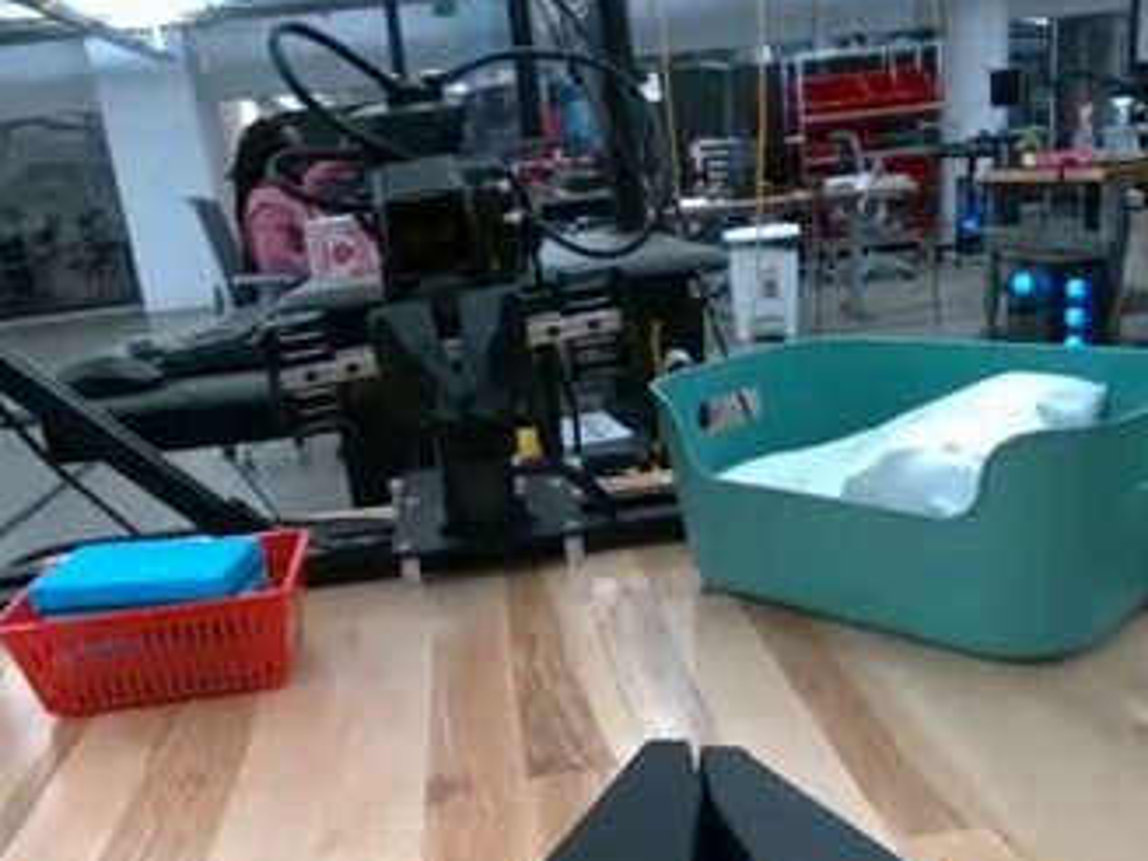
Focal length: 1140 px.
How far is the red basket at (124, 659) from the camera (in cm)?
58.4
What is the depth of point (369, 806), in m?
0.484
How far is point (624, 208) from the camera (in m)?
1.566
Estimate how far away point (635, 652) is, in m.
0.606
